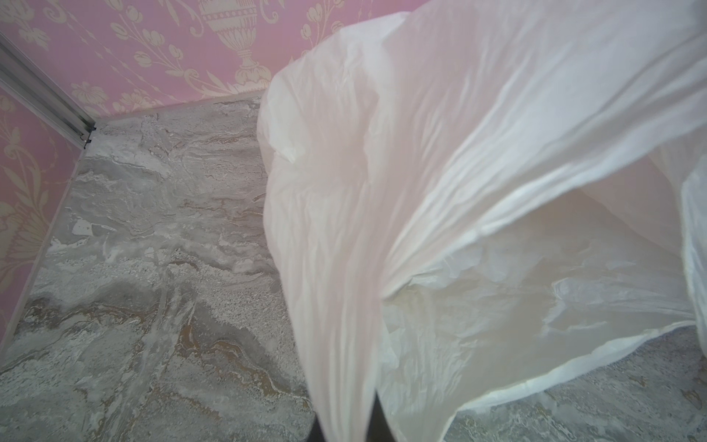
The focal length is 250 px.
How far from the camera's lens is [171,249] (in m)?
0.311

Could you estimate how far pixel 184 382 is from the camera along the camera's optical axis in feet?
0.799

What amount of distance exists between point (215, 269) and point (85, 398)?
154mm

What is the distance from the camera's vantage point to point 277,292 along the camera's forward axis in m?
0.281

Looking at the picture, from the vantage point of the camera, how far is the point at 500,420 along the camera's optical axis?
0.727ft

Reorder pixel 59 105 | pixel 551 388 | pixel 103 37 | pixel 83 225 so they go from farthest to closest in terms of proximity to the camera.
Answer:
pixel 59 105 → pixel 103 37 → pixel 83 225 → pixel 551 388

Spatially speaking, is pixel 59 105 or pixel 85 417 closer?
pixel 85 417

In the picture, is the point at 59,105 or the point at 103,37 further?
the point at 59,105

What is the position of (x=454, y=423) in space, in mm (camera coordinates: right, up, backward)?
(93, -173, -222)

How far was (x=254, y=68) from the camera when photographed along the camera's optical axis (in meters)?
0.449

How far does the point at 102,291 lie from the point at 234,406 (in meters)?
0.206

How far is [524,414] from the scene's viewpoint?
0.223 metres

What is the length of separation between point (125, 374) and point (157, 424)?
6.0 centimetres

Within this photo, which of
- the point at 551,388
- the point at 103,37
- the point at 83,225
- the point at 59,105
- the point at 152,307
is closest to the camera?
the point at 551,388

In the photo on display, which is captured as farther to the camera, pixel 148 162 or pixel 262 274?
pixel 148 162

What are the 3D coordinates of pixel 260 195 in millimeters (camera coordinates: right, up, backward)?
(-125, 28, -346)

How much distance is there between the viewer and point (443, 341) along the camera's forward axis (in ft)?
0.745

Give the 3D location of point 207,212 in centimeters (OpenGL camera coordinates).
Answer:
(-19.3, 0.6, -33.5)

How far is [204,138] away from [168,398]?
1.089ft

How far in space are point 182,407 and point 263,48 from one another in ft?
1.567

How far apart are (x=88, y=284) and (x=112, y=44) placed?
1.109 ft

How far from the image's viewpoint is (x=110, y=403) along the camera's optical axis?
23.7 centimetres

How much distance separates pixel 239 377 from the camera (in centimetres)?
24.4
